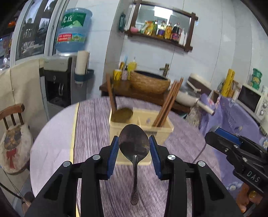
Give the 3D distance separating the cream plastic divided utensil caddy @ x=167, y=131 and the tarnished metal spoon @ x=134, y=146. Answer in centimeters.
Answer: 12.5 cm
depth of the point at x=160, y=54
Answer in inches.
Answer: 39.4 in
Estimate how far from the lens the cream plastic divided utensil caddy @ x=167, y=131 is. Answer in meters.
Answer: 0.216 m
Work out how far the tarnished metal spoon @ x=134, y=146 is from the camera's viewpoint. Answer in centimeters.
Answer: 11.5 cm
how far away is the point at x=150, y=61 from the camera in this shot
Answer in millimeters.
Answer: 1061 mm
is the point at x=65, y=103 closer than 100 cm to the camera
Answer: Yes
